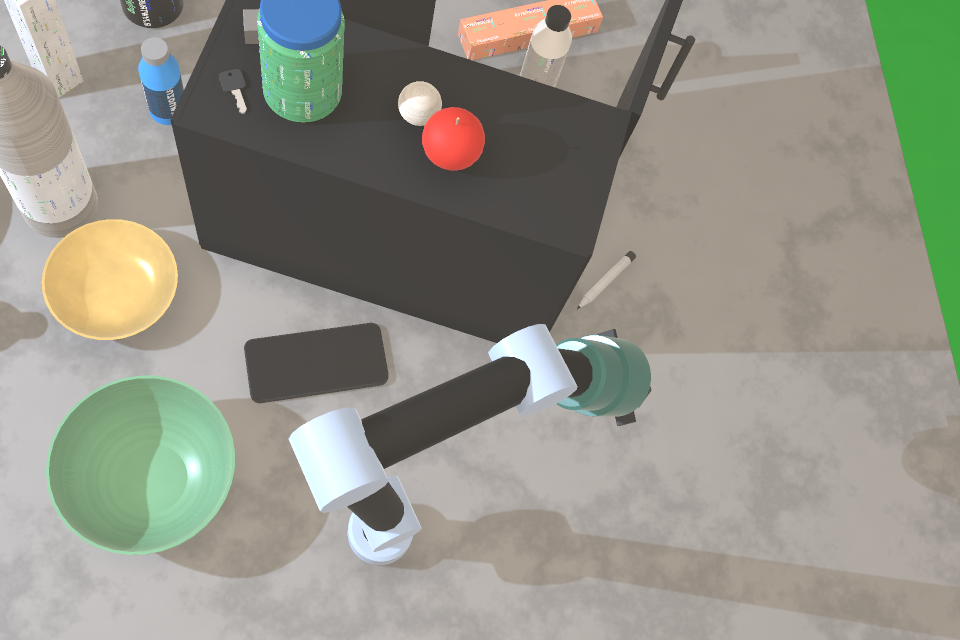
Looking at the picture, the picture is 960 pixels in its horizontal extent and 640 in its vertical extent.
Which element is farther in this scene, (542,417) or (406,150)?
(542,417)

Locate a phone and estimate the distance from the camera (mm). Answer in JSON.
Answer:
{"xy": [315, 362], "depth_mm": 1318}

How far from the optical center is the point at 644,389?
3.462 ft

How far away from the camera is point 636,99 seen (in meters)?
1.169

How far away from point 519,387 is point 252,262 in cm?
54.5

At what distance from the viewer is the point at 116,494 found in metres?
1.238

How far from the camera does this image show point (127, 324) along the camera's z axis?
1302mm

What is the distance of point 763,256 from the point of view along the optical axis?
145.7cm

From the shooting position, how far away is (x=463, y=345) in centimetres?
135.9

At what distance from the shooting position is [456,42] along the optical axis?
1.510m

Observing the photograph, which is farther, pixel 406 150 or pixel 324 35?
pixel 406 150

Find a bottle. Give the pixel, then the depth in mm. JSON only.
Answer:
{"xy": [548, 47], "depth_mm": 1403}

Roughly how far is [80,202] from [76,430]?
10.59 inches

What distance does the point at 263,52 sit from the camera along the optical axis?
3.352 feet

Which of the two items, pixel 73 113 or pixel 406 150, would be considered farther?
pixel 73 113

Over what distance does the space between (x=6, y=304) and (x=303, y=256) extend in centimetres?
34.8

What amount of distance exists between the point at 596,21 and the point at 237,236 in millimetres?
578

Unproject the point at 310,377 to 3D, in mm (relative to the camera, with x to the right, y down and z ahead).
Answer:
(-197, 67, 1310)

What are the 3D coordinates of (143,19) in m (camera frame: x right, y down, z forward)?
(-0.427, -0.381, 1.432)
